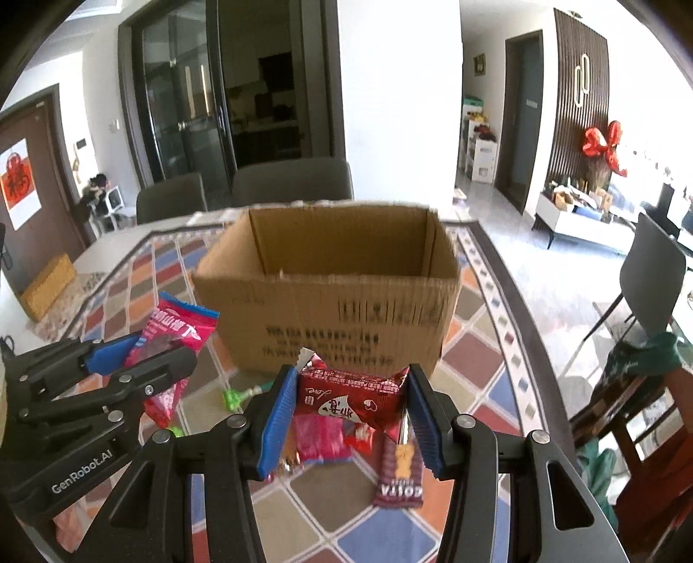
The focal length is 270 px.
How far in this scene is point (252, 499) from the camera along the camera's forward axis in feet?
0.64

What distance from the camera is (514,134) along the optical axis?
7.803 feet

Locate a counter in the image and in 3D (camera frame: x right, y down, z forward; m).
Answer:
(484, 346), at (0.180, 0.065, 0.321)

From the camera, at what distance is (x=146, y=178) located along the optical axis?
4.641 ft

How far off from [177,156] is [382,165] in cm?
143.9

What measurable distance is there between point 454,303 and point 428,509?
19.4 centimetres

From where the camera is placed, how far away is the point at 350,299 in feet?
0.66

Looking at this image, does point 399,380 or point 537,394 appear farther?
point 537,394

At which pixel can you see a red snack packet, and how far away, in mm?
(351, 398), 105 mm

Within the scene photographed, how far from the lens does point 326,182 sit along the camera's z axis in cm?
70.0

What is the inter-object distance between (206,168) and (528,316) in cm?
192.4

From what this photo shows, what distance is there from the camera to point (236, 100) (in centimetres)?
266.3

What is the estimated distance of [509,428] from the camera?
23.4cm

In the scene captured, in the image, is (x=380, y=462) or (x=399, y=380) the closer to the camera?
(x=399, y=380)

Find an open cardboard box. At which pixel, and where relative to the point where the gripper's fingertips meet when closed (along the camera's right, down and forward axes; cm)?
(328, 320), offset (-1.9, -1.8, 9.1)

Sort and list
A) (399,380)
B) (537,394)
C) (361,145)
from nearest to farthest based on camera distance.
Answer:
(399,380) → (537,394) → (361,145)

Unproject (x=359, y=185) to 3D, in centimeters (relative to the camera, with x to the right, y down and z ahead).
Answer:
(5.2, -62.5, 138.8)

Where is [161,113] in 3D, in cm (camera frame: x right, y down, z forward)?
(-131.2, -128.2, 116.3)

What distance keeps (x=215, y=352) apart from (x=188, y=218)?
1.996 ft

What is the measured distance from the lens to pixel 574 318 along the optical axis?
50.19 inches
